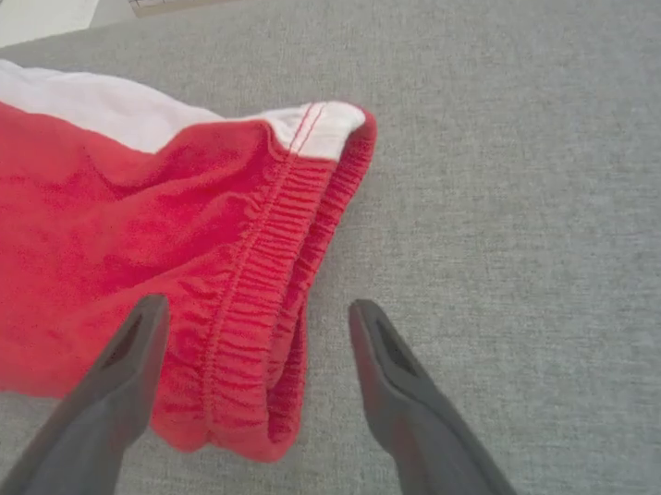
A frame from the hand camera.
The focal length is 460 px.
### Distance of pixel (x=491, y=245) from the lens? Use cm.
17.8

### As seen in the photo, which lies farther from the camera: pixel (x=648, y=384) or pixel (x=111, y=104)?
pixel (x=111, y=104)

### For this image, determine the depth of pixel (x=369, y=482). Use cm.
14.3

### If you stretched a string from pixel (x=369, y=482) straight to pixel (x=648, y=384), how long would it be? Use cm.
8.8

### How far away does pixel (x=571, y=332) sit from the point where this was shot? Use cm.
16.1

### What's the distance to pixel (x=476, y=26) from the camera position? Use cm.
23.9

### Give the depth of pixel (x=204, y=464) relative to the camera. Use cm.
14.8

